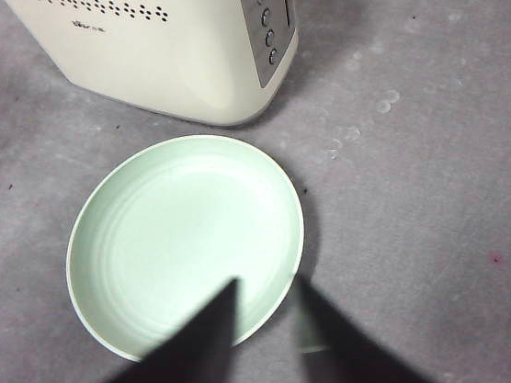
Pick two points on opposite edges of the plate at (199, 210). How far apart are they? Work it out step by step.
Physical size ≈ 19.8 cm
Edges: (66, 264), (303, 224)
Size in pixels = √((303 − 66)² + (264 − 224)²) = 240 px
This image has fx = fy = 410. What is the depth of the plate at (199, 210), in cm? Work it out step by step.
Depth = focal length × physical size ÷ size in pixels = 410 × 19.8 ÷ 240 = 33.8 cm
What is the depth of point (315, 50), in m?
0.453
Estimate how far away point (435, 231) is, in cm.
33.7
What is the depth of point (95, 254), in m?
0.361
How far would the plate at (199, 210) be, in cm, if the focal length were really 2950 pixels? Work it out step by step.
Depth = focal length × physical size ÷ size in pixels = 2950 × 19.8 ÷ 240 = 243.4 cm
